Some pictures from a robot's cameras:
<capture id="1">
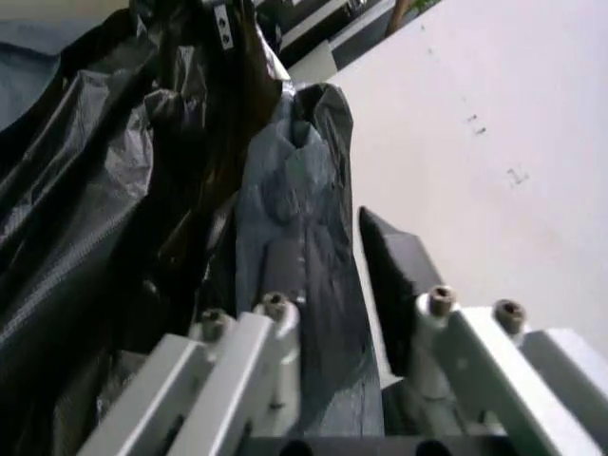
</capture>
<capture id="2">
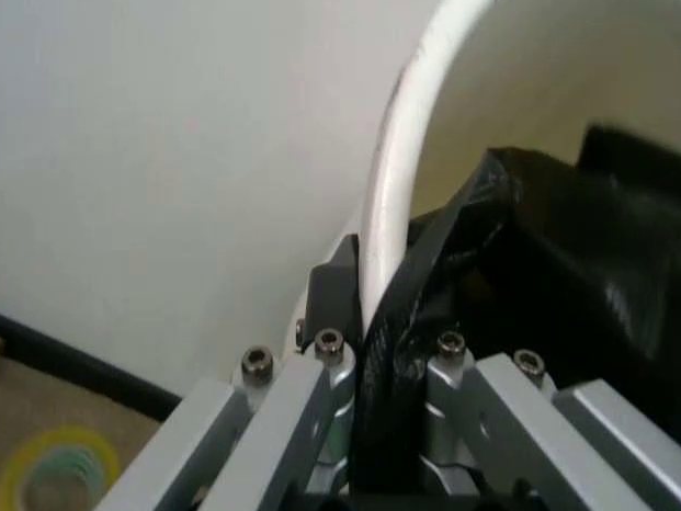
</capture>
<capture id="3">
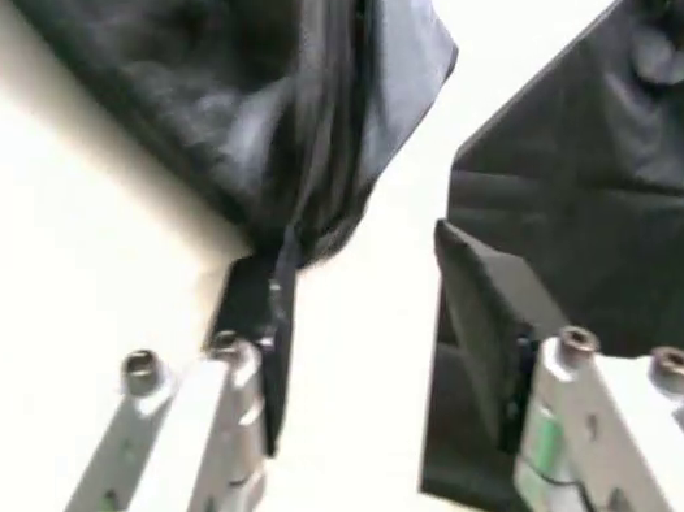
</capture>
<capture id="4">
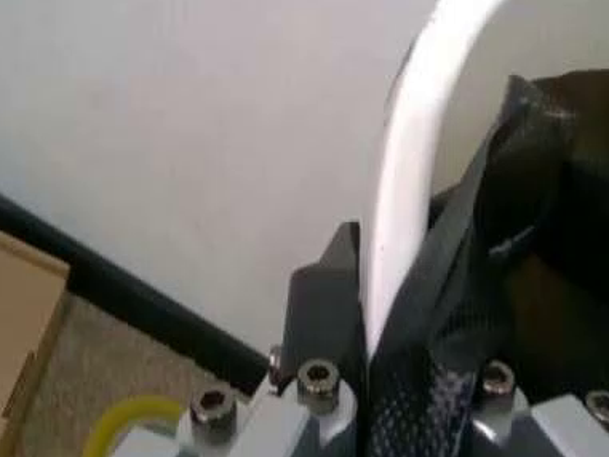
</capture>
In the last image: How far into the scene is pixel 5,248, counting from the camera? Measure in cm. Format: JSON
{"result_cm": 46.2}

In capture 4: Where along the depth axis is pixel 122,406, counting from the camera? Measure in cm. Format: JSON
{"result_cm": 45.7}

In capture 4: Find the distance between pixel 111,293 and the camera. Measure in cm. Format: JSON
{"result_cm": 52.0}

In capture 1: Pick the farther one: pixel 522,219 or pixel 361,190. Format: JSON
{"result": "pixel 361,190"}

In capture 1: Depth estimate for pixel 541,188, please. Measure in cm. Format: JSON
{"result_cm": 46.3}

